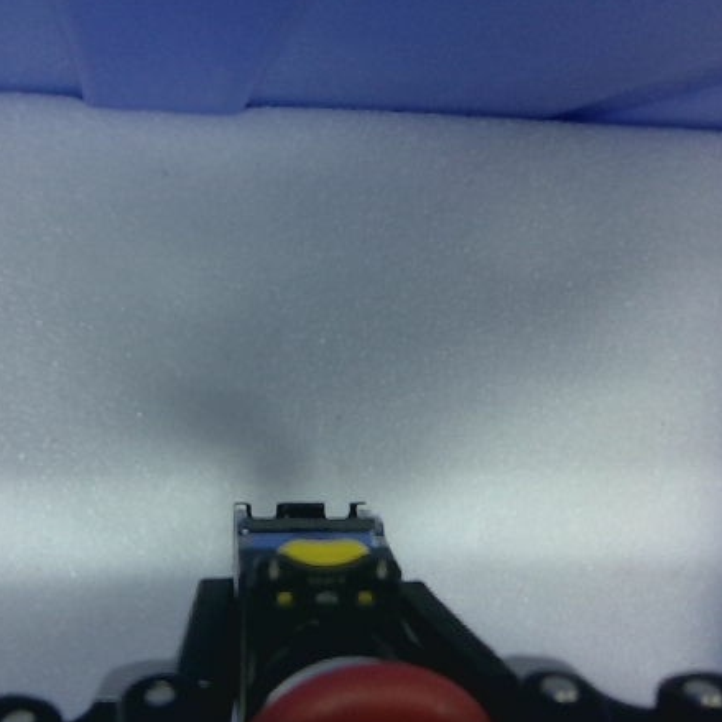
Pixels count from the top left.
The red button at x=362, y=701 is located 2.4 in from the end effector's fingertips.
